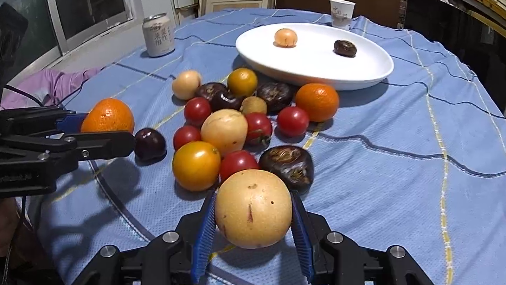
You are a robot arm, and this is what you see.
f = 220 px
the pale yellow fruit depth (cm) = 9.5
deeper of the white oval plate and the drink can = drink can
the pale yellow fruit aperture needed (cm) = 3.8
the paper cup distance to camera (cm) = 48.0
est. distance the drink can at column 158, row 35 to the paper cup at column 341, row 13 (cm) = 46.6
